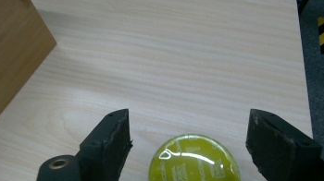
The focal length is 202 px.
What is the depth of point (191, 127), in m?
0.17
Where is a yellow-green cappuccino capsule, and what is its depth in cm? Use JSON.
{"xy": [193, 175], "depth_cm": 11.5}
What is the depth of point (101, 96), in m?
0.19
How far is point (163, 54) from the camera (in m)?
0.22
